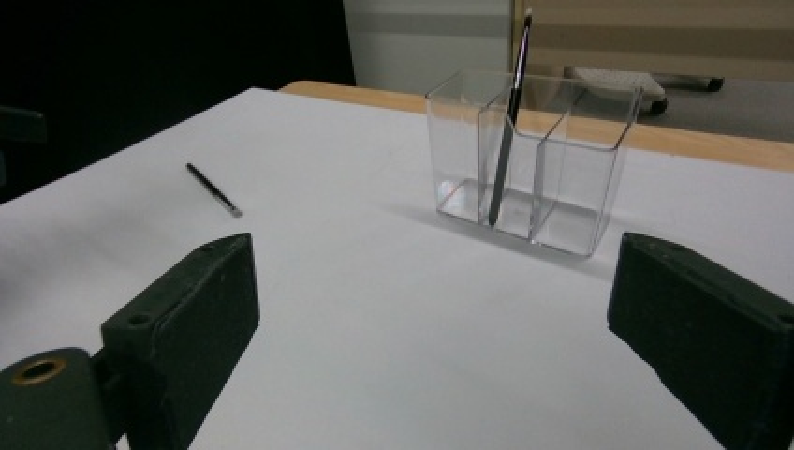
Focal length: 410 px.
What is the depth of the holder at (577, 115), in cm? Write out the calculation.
Actual size ≈ 12.7 cm
Opposite edges: (429, 127), (618, 174)
Size in pixels = √((618 - 429)² + (174 - 127)²) = 195 px
Distance = focal length × actual size / size in pixels = 410 × 12.7 / 195 = 26.7 cm
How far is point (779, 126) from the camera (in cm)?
145.4
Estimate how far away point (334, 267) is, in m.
0.310
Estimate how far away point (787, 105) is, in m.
1.560
